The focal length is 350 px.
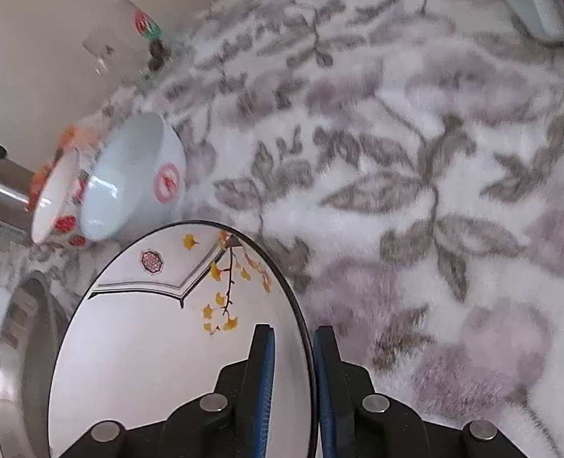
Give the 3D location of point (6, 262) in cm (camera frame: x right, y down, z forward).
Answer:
(-60.8, 6.5, 60.0)

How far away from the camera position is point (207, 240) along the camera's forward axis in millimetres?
176

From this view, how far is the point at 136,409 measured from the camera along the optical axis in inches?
7.35

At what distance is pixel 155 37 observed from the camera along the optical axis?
1.248 ft

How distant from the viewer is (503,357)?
0.127m

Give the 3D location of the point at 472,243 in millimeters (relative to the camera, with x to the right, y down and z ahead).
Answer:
(92, 6, 153)

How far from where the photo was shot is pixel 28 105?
1.621 ft

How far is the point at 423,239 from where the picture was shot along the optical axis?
0.168 metres

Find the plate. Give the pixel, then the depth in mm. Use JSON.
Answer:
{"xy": [168, 343], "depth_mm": 188}

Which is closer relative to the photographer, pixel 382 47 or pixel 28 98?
pixel 382 47

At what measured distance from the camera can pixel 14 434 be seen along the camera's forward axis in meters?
0.266

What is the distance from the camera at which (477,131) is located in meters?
0.170

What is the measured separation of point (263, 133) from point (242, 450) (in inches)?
9.07

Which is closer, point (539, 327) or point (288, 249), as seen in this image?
point (539, 327)

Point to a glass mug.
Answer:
(128, 33)

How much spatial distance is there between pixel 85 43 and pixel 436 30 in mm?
386

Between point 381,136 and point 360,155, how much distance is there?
0.018m

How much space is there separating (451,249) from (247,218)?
0.437 feet

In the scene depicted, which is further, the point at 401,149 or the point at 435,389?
the point at 401,149
